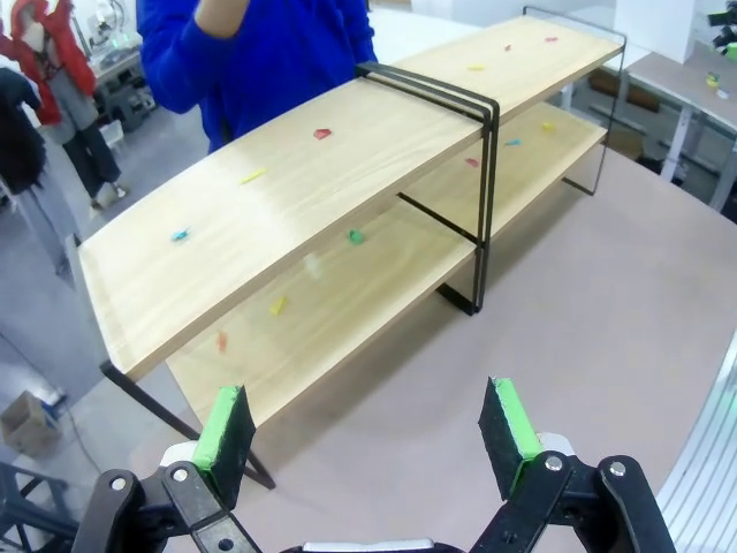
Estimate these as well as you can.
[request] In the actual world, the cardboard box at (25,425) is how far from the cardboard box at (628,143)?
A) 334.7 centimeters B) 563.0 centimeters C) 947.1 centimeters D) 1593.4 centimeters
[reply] A) 334.7 centimeters
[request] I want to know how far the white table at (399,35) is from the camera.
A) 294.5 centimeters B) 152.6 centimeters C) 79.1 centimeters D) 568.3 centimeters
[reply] B) 152.6 centimeters
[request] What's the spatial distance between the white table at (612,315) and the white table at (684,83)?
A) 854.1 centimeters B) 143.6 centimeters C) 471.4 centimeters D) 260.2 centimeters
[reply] B) 143.6 centimeters
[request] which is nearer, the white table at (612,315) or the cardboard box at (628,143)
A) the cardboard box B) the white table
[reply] B) the white table
